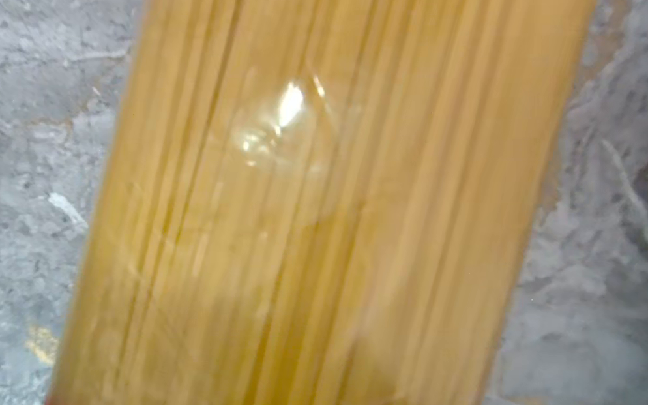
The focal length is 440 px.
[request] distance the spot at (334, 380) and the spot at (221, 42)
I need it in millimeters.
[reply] roughly 55 millimeters
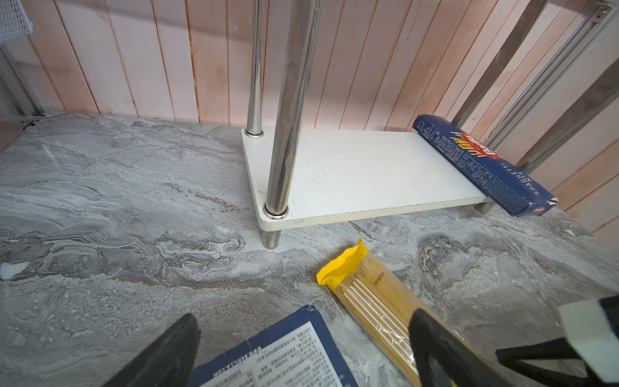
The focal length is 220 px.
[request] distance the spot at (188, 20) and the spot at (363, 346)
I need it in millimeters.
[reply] roughly 542 millimeters
